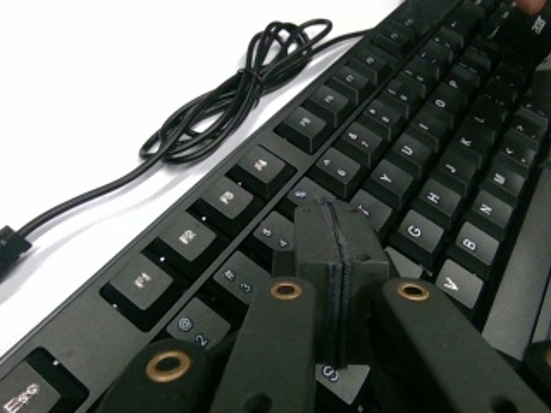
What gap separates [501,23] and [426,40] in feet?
0.195

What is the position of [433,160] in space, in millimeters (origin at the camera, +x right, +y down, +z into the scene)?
(67, -19, 155)

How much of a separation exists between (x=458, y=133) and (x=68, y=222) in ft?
0.538

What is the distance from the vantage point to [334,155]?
14.4 centimetres

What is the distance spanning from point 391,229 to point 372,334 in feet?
0.220

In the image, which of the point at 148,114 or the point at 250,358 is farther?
the point at 148,114

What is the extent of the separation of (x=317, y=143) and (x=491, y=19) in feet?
0.524

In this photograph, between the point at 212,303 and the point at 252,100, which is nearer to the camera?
the point at 212,303

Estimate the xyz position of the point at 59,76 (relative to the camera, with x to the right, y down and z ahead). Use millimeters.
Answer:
(-105, -63, 185)

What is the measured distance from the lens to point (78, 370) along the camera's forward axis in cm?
9.9

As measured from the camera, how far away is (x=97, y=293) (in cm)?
11.1

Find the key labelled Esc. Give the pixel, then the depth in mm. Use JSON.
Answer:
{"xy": [18, 396], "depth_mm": 93}

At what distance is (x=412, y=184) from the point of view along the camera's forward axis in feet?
0.469

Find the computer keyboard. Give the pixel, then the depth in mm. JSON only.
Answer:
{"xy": [410, 172], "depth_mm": 146}

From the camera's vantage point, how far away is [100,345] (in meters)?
0.103

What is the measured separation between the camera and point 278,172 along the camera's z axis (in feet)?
0.448

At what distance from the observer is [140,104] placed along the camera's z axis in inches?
7.10

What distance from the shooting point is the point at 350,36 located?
0.218 m

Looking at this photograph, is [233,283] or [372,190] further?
[372,190]
